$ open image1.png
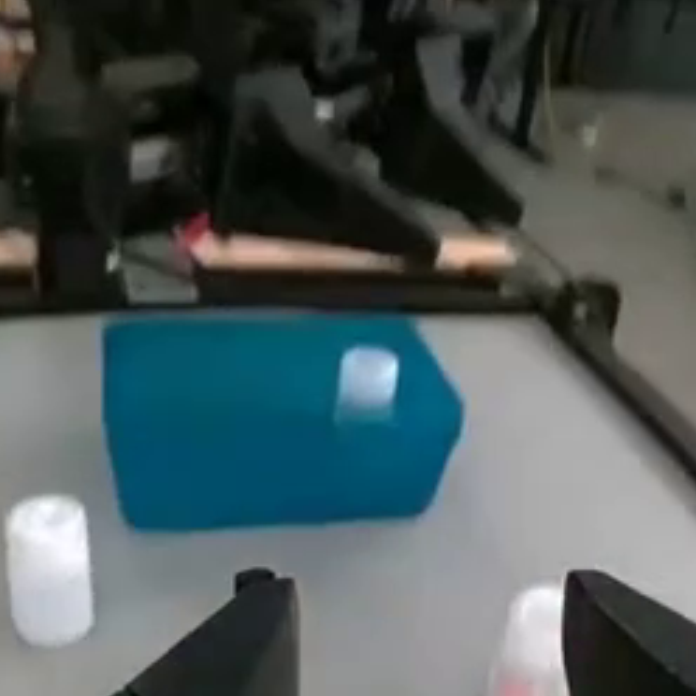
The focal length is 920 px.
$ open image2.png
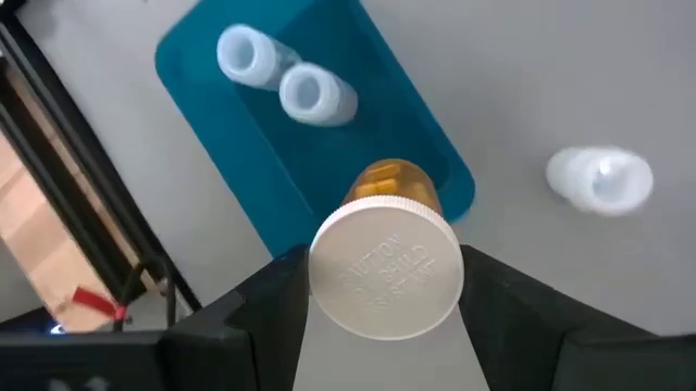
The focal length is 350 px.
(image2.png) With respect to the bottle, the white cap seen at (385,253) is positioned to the right in the frame.
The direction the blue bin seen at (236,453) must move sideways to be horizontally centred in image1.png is right.
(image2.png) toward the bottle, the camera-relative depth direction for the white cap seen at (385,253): farther
